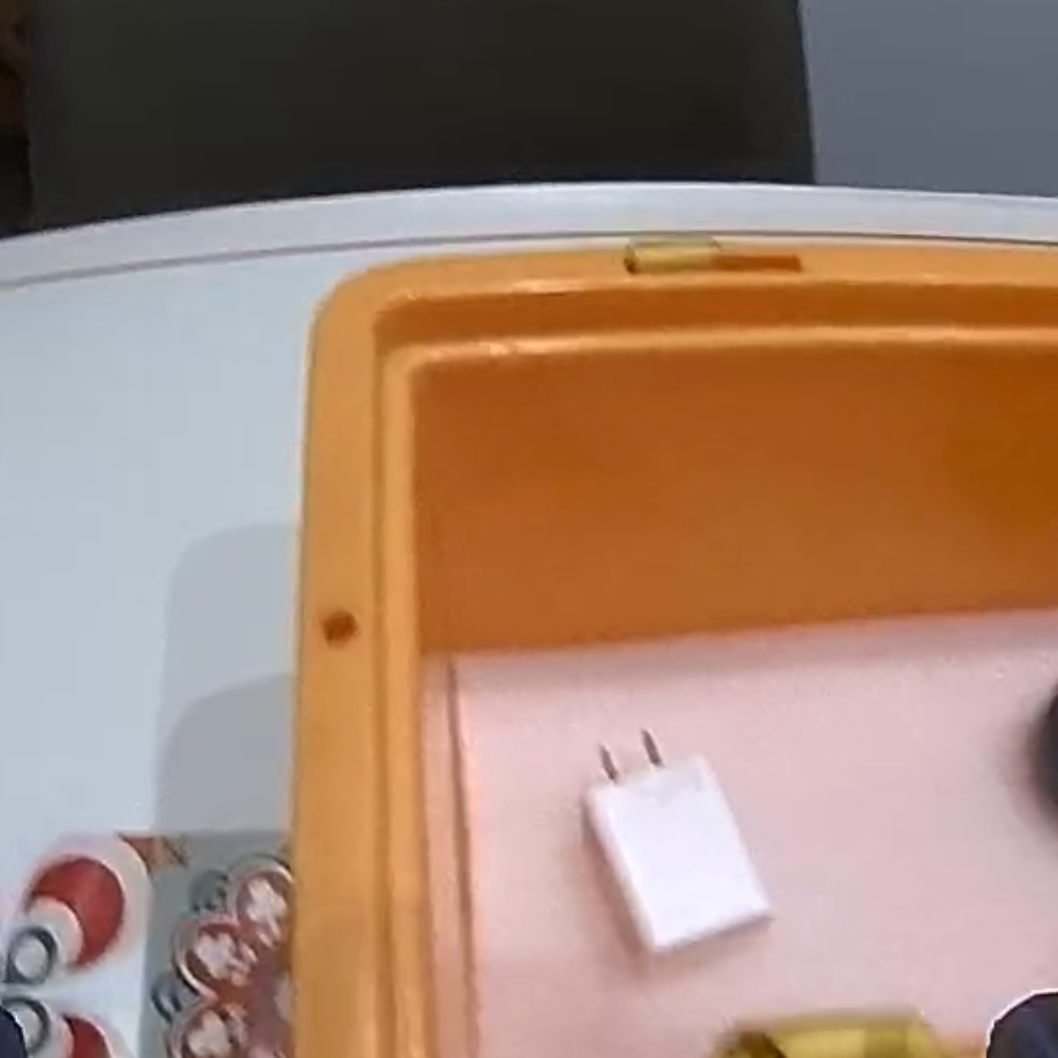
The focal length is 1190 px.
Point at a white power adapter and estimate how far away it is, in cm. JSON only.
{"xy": [667, 826], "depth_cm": 30.1}
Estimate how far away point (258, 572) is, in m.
0.391
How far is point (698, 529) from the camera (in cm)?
31.1
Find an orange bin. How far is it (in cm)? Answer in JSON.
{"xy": [655, 440], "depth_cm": 28.1}
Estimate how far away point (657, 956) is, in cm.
30.8
